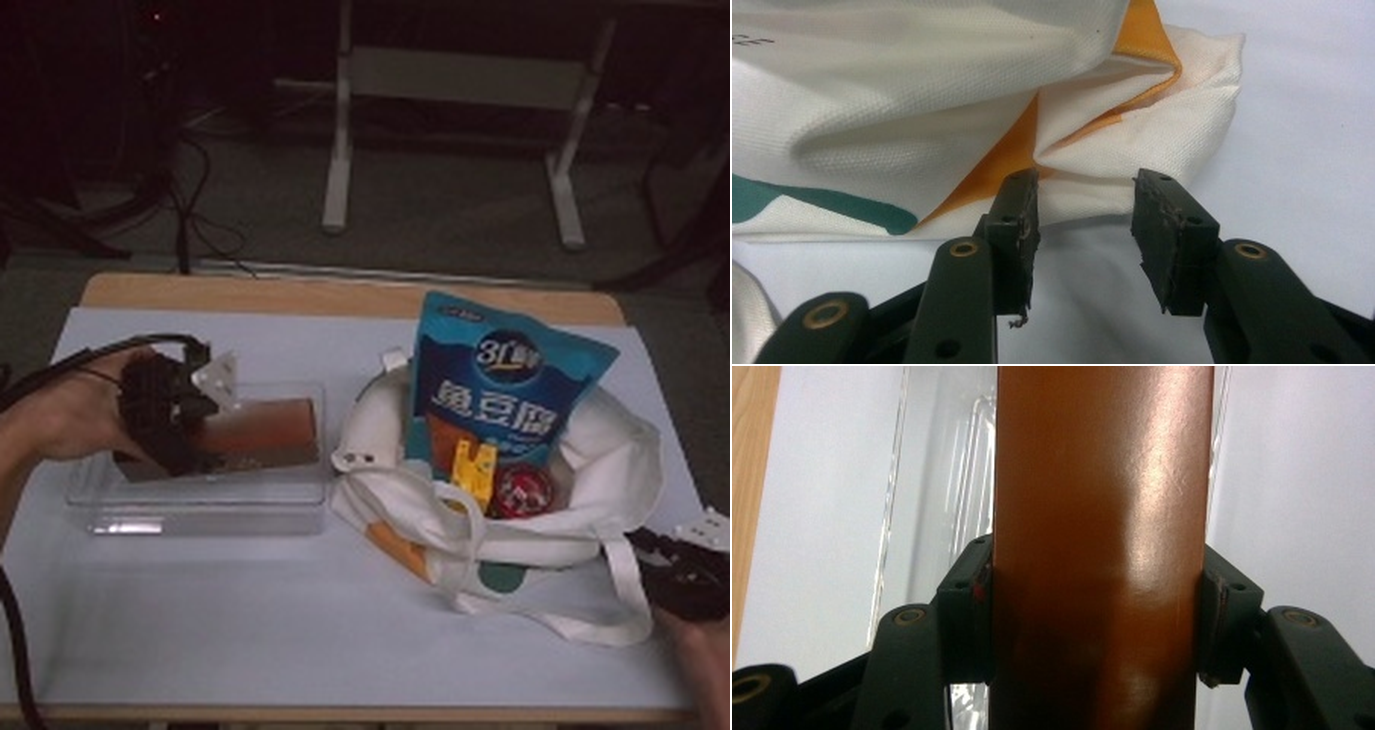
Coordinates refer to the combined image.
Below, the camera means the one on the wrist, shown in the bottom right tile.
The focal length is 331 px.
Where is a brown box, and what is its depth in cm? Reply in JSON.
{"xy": [1104, 549], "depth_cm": 7.8}
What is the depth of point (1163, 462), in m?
0.078
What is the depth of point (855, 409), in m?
0.264
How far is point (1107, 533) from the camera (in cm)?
7.8
